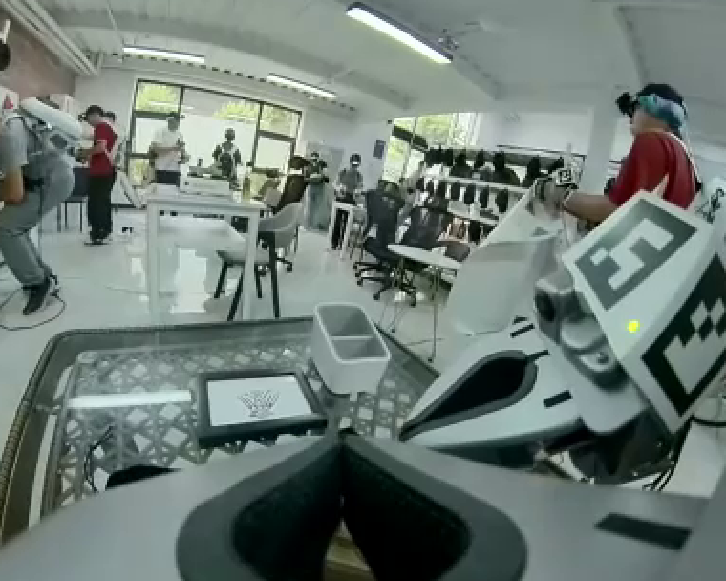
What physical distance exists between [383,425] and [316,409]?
0.105 m

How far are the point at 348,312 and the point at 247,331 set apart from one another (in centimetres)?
19.1

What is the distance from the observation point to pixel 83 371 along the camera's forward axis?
0.940 feet

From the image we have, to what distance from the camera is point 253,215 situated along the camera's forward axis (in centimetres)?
136.8

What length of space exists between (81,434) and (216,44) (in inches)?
176.22

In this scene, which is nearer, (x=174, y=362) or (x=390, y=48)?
(x=174, y=362)

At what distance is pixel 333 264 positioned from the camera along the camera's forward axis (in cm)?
360.9

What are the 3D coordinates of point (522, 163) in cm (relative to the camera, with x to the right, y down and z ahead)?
(175.4, -137.6, 283.1)

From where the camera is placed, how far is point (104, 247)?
7.809 feet

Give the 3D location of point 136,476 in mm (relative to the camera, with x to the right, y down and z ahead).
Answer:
(-172, 146, 159)

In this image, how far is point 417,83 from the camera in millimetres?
3703

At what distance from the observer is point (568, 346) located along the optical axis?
0.422ft

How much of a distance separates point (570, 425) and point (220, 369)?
429 millimetres

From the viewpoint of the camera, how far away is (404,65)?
3.277m

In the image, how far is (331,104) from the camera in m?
4.498

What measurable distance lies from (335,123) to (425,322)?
3.906 metres

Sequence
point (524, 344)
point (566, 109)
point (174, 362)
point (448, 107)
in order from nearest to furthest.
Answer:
point (524, 344) → point (174, 362) → point (566, 109) → point (448, 107)

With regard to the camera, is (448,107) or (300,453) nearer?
(300,453)

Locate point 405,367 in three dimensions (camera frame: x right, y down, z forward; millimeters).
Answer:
(86, 152, 554)

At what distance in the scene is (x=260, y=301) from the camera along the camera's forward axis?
2.176m

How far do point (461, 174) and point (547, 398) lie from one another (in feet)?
12.751

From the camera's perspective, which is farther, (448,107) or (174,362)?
(448,107)

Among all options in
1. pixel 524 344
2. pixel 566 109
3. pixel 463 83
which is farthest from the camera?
pixel 463 83
